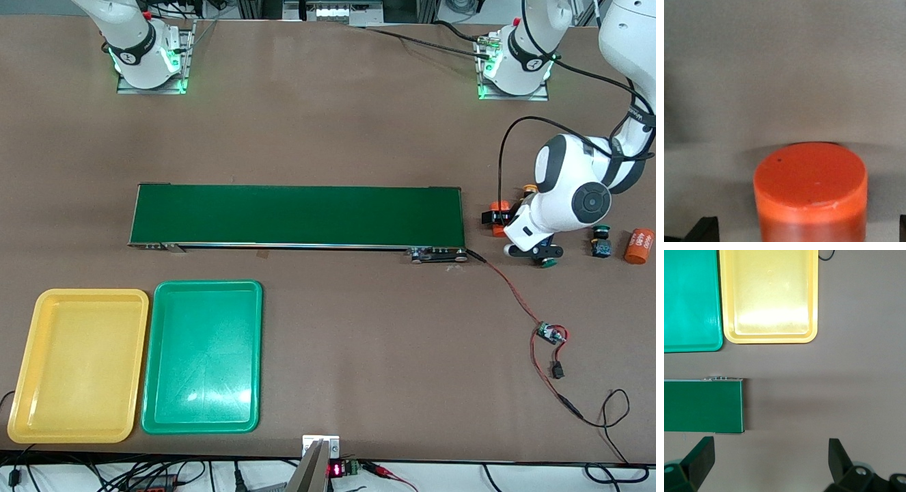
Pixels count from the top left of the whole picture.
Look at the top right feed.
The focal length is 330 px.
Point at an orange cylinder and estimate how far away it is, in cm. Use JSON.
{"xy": [809, 220], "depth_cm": 11.8}
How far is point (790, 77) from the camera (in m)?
0.142
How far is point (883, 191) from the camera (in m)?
0.169
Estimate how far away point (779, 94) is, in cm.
14.4
